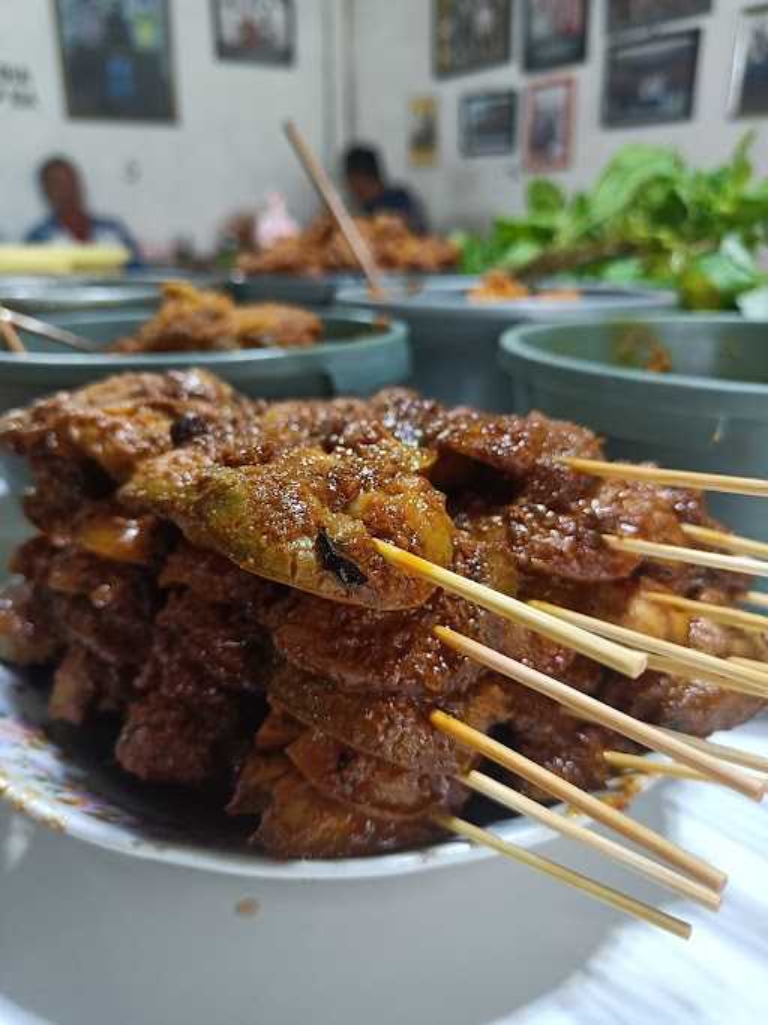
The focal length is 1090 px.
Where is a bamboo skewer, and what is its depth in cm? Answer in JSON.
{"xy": [579, 799], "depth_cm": 26.0}
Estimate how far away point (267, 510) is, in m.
0.281
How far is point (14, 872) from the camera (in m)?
0.304
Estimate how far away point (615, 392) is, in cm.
36.1
